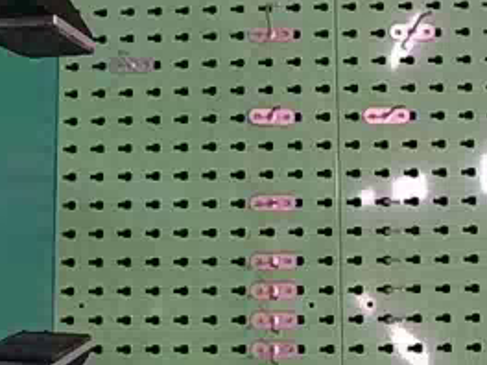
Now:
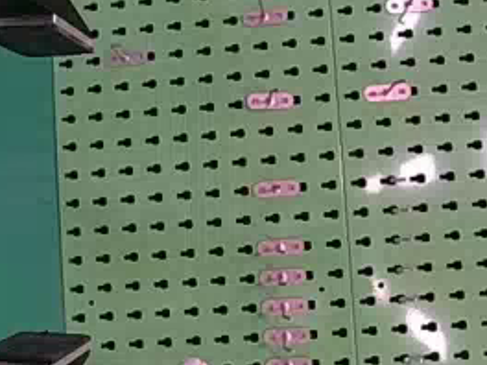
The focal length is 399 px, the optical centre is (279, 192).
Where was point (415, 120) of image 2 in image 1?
[412, 144]
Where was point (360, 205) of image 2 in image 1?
[354, 224]
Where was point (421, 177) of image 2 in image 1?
[415, 200]
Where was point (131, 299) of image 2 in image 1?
[122, 304]
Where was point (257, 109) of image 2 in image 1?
[258, 124]
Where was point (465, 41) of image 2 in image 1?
[465, 71]
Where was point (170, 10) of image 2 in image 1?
[179, 21]
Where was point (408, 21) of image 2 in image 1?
[410, 48]
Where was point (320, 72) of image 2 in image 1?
[322, 92]
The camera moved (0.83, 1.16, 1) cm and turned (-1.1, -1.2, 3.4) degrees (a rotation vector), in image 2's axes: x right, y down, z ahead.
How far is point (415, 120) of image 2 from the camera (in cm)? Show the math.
Match in image 1: (412, 144)
Lens distortion: small
Without the rotation = (412, 144) rotated by (1.1, 1.2, -3.4) degrees = (418, 128)
Disparity in y = 128 − 120 = 8 px, too small to triangulate
Estimated depth ≈ 68.9 cm
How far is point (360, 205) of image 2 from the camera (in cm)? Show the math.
Match in image 1: (354, 224)
Lens distortion: small
Without the rotation = (354, 224) rotated by (1.1, 1.2, -3.4) degrees = (364, 212)
Disparity in y = 212 − 205 = 7 px, too small to triangulate
Estimated depth ≈ 67.2 cm
